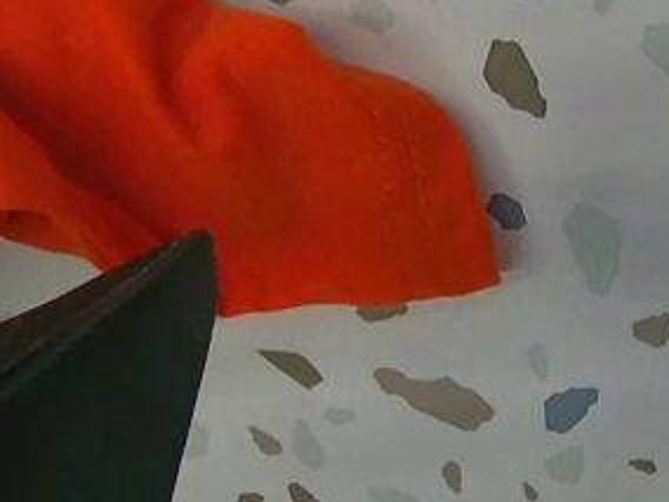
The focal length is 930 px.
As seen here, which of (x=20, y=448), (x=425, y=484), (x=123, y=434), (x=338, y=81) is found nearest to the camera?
(x=20, y=448)

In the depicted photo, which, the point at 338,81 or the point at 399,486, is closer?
the point at 338,81

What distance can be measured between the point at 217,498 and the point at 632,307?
0.430 ft

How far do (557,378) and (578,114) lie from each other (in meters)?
0.063

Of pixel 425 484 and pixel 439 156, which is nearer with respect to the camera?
pixel 439 156

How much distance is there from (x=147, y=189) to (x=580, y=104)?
10.0 cm

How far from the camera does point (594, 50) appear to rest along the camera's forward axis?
0.191m

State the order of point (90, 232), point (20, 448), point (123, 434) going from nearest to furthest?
point (20, 448)
point (123, 434)
point (90, 232)

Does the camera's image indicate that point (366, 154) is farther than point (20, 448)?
Yes

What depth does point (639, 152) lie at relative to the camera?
19.3 centimetres

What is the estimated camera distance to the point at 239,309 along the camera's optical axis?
236mm

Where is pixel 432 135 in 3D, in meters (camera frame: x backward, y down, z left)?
(-0.201, -0.025, -0.021)

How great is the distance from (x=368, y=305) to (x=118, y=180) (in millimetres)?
65

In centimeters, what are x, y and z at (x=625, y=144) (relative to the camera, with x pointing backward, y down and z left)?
(-19.4, -2.3, -6.3)

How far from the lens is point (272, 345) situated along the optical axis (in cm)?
25.0

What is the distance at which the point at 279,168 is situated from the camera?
0.210 m

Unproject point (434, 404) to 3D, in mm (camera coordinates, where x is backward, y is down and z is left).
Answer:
(-234, 38, -25)

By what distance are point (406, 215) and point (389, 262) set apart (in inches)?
0.54

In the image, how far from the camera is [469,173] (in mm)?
203

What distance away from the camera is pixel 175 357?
13.8 cm

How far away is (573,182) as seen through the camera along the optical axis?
20.2 cm

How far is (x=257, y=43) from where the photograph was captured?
199 mm

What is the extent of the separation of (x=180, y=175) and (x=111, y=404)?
0.104 m
